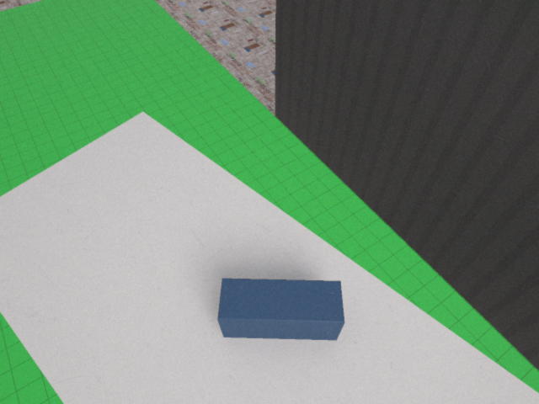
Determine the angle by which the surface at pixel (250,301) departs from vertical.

90°

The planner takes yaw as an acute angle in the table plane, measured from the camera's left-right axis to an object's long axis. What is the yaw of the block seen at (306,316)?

2°

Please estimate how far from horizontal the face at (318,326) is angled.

90°

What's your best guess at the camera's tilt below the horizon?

53°

